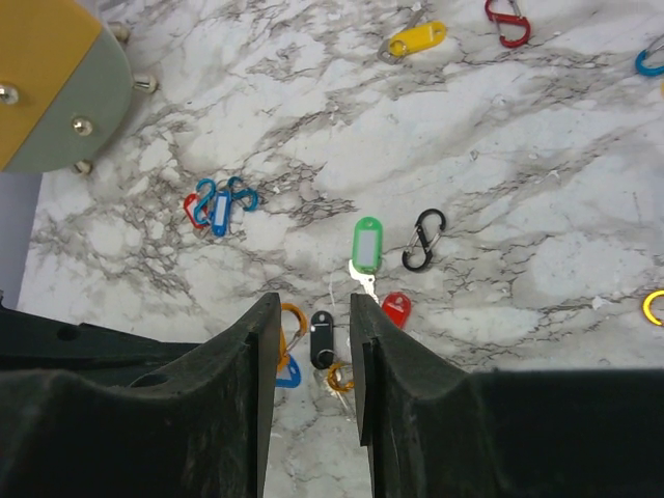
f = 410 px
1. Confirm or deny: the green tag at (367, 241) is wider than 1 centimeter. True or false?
True.
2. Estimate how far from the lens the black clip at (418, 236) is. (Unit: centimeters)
Approximately 31.4 centimeters.
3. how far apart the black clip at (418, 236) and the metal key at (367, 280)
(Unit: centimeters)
The distance is about 5.6 centimeters.
